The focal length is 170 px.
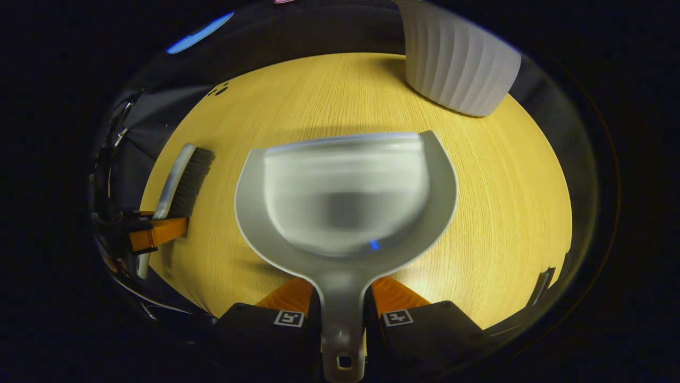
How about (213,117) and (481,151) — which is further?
(213,117)

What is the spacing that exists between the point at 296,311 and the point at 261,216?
0.107m

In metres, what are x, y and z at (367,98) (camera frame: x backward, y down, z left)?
(-0.209, -0.161, -0.039)

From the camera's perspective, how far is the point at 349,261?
12.8 cm

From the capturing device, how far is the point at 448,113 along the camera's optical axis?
0.183 m

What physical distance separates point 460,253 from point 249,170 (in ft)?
0.740

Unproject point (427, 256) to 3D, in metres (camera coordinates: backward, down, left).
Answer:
(-0.126, 0.060, -0.076)

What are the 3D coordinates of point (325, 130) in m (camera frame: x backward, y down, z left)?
(-0.192, -0.090, 0.019)

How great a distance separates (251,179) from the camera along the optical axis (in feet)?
0.510

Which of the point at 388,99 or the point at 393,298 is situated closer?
the point at 393,298

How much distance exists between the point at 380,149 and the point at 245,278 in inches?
8.05

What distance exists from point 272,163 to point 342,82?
0.208 m

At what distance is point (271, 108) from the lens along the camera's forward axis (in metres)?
0.231

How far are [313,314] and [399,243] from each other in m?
0.091

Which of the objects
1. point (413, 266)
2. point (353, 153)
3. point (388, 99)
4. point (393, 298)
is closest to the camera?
point (393, 298)

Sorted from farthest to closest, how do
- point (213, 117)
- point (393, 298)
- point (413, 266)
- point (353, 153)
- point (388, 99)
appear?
point (213, 117) → point (388, 99) → point (353, 153) → point (413, 266) → point (393, 298)

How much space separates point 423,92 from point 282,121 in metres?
0.212

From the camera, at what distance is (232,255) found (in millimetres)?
149

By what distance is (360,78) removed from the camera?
23.7 cm

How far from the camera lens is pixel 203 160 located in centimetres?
20.3

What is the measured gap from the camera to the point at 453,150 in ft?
0.525

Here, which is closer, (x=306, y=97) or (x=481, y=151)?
(x=481, y=151)

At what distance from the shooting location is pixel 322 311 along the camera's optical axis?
7.9 cm
